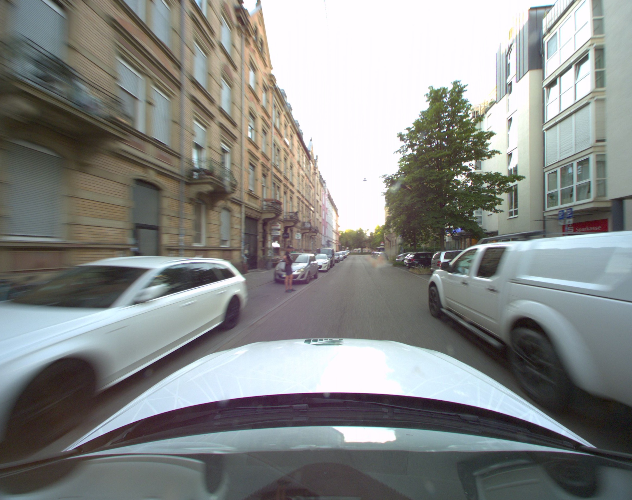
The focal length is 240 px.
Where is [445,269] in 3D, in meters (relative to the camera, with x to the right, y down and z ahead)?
(2.60, 0.43, 4.92)

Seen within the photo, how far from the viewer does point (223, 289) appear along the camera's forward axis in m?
4.41

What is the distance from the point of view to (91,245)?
626cm

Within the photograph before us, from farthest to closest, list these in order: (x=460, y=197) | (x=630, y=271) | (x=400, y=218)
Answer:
(x=400, y=218), (x=460, y=197), (x=630, y=271)

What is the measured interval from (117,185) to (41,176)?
1.64 m

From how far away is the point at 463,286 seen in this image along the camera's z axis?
4.16 metres

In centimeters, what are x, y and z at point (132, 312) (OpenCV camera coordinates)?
(-210, 71, 264)

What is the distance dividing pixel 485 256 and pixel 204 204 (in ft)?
36.8

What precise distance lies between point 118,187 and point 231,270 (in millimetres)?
5245

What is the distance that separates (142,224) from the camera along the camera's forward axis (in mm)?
8115

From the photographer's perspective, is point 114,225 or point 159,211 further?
point 159,211

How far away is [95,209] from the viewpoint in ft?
21.2

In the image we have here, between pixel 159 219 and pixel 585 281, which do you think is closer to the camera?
pixel 585 281

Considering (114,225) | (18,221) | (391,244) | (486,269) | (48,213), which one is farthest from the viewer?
(391,244)

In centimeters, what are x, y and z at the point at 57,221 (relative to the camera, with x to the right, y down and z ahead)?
(-644, -66, 579)

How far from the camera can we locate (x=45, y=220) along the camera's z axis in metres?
5.56

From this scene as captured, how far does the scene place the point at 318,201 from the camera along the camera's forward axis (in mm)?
43802

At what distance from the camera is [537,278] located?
102 inches

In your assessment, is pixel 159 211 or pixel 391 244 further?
pixel 391 244

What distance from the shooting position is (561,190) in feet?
45.9

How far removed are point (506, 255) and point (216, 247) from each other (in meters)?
11.7

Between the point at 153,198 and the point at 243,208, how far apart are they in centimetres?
629

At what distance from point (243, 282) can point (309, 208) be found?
31.6m
